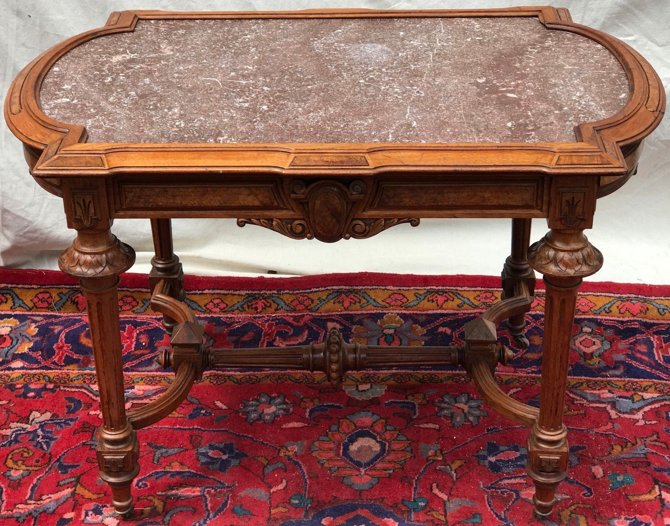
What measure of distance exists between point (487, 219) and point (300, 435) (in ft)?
4.44

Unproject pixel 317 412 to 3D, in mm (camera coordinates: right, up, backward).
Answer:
(-44, -385, -2312)

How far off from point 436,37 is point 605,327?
1.05 metres

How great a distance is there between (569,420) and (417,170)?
3.31 ft

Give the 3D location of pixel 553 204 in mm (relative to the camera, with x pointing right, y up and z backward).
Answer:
(395, 106, -1622)

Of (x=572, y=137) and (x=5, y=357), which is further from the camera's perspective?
(x=5, y=357)

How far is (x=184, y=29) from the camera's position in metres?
2.14

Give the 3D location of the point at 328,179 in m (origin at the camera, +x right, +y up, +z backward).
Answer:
(-0.01, 0.15, -1.62)

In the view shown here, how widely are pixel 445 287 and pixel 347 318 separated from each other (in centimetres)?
34

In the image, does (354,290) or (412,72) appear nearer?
(412,72)

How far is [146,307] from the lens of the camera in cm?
278

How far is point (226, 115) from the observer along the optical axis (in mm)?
1733

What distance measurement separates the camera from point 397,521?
196 cm

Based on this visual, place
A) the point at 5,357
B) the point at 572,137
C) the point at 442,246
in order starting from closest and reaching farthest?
the point at 572,137, the point at 5,357, the point at 442,246

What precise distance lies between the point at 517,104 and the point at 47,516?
4.39 ft

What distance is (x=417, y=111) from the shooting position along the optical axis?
174 cm

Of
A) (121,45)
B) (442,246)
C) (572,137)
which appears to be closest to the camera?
(572,137)

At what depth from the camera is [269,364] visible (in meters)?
2.17

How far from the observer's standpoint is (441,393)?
2379mm

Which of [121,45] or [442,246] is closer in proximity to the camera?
[121,45]

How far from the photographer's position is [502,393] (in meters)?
2.05

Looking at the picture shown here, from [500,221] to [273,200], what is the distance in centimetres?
172

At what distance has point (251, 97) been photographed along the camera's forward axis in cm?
181
